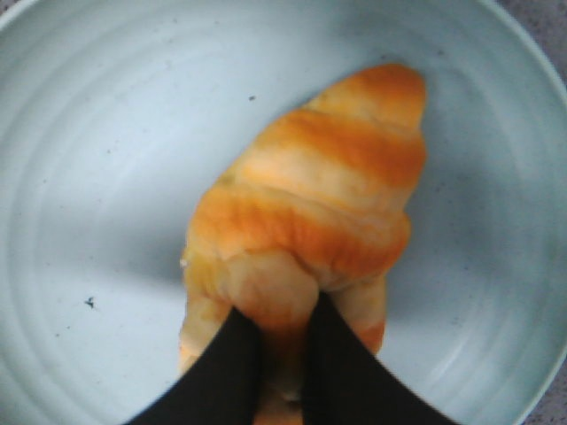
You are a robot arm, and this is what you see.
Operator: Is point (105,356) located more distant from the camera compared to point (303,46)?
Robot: Yes
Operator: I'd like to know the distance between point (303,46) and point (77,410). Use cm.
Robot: 14.1 cm
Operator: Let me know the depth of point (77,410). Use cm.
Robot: 15.0 cm
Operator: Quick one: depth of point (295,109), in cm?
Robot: 10.9 cm
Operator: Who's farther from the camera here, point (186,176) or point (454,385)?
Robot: Point (454,385)
